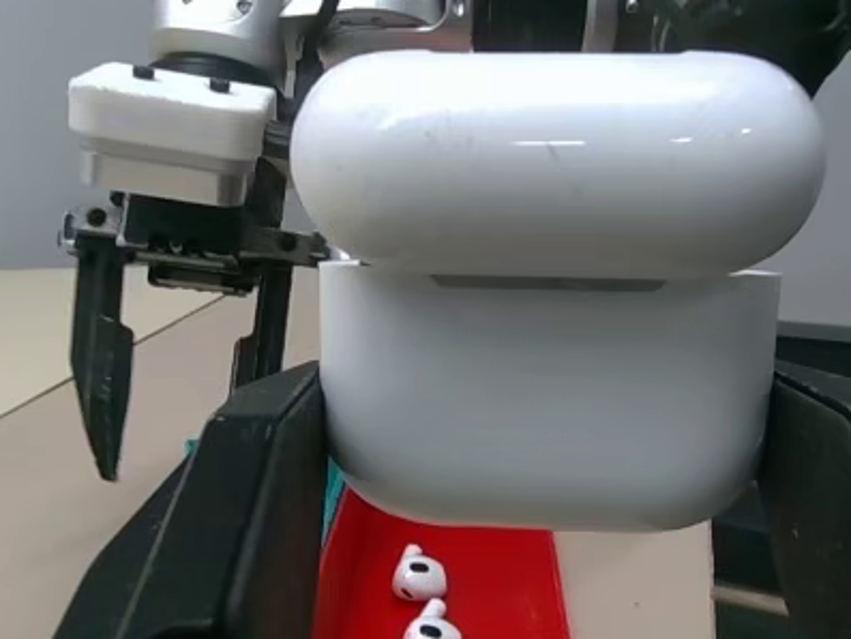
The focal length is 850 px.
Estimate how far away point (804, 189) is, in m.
0.074
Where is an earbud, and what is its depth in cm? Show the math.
Position in the image: (421, 580)
Opposite edges: (420, 547), (420, 601)
Size in the image = 601 - 547 = 54 px
True size ≈ 1.7 cm
Distance from the camera = focal length × true size / size in the image = 850 × 1.7 / 54 = 26.8 cm
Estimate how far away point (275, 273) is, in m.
0.307
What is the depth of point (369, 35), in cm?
29.2
